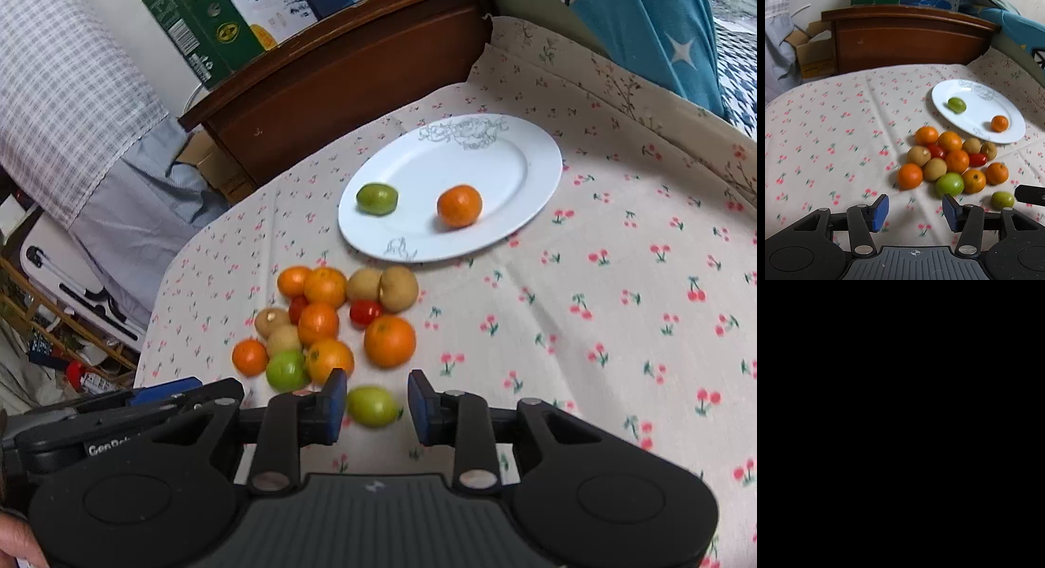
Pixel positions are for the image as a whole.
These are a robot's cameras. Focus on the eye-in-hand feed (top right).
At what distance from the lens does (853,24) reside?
35.3 cm

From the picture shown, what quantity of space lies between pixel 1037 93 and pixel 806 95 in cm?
52.2

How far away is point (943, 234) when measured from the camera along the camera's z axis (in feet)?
0.549

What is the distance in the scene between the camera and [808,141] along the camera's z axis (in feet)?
0.802

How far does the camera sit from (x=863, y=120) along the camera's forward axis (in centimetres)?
28.4

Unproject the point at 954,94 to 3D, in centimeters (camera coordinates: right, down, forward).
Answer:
(10.3, -9.9, 36.0)

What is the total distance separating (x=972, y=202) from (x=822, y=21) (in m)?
0.474

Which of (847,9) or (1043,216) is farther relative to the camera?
(847,9)

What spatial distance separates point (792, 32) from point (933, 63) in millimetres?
559

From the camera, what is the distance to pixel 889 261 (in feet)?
0.169

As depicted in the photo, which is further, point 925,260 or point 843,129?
point 843,129

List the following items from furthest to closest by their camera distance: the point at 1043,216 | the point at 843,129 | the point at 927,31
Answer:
the point at 927,31 > the point at 843,129 > the point at 1043,216

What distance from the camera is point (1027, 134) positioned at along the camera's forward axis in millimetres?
300

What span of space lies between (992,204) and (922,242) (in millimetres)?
102

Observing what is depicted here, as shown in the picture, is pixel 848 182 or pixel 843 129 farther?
pixel 843 129

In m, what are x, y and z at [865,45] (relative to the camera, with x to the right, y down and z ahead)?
(-0.103, -0.245, 0.404)

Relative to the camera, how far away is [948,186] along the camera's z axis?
188 mm

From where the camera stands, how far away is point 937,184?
194 mm

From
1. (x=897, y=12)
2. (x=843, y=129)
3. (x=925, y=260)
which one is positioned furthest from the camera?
(x=897, y=12)

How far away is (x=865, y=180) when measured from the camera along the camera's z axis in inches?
8.27

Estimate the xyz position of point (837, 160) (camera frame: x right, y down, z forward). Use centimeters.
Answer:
(-9.3, 2.7, 22.7)

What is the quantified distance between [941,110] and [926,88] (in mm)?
97

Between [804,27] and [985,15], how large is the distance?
29.79 inches
